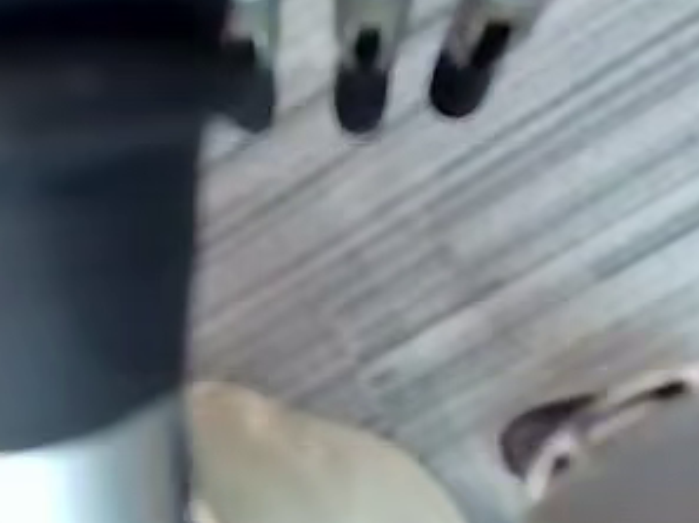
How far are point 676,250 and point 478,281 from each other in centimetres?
13.9

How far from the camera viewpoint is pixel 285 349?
0.596m

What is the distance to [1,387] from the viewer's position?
0.147 ft

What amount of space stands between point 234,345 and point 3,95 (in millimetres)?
579

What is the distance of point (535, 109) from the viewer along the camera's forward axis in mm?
604

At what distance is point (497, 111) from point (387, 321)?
7.66 inches

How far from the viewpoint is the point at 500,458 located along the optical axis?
545mm

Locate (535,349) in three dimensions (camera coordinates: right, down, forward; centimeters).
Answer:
(13.8, 6.7, 56.0)

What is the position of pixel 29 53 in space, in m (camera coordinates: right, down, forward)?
(-0.019, -0.012, 0.040)

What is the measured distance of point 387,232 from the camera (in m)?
0.605

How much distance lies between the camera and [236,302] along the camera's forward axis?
0.615m

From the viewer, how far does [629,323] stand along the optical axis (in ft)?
1.812

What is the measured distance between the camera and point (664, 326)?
0.548m

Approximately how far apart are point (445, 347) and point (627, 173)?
0.190 metres

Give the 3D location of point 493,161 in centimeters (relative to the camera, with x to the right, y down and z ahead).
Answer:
(11.3, -8.1, 60.1)

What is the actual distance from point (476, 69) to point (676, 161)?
44.6 cm

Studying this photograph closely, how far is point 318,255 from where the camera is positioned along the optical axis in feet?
2.005

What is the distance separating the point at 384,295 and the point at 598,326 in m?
0.160
